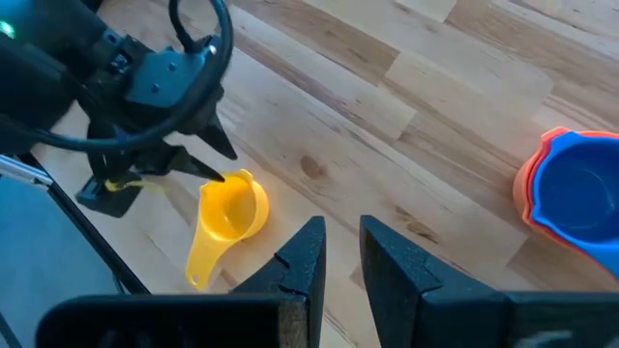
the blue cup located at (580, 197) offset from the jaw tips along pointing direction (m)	0.128
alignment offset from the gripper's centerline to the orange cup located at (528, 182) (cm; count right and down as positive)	(14.6, 3.0)
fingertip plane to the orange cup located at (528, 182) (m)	0.117
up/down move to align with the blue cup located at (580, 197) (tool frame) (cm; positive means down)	4.7
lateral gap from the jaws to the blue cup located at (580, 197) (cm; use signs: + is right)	19.9
